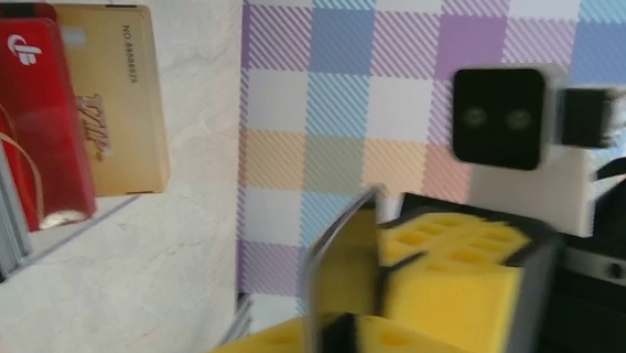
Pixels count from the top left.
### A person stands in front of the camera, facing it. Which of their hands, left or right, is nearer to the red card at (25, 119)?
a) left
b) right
b

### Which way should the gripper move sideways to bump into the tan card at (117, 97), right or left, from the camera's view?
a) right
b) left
b

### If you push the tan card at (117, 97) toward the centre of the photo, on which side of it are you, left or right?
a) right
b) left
b

